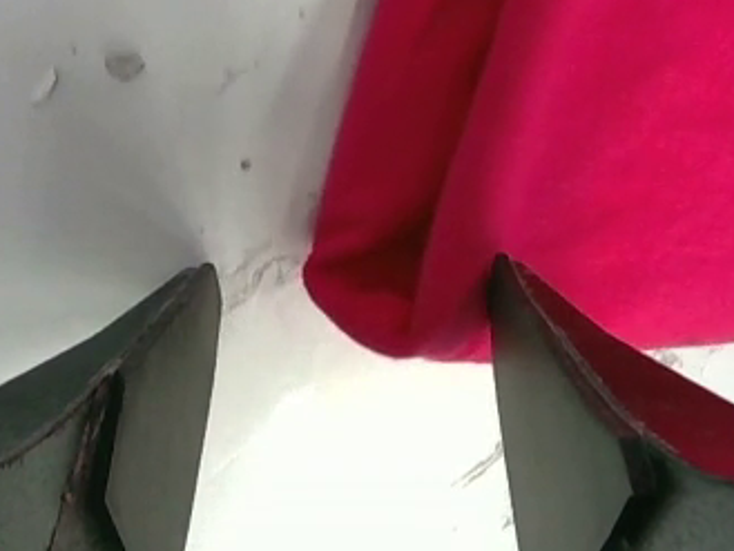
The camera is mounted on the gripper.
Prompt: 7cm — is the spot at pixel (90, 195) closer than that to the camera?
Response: no

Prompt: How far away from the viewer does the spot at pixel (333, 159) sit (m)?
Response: 0.146

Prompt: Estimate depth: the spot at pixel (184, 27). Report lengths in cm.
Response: 12.6

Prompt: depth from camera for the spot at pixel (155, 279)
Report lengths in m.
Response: 0.148

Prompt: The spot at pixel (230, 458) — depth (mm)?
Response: 179

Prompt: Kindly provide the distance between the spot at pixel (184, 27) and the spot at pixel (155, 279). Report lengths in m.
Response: 0.044

